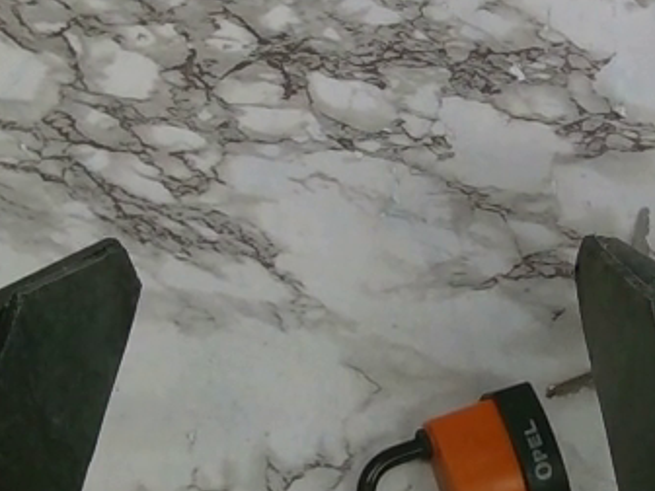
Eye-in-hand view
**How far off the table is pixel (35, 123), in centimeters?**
0.0

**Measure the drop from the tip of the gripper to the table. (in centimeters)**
14.2

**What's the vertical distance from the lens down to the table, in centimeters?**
28.2

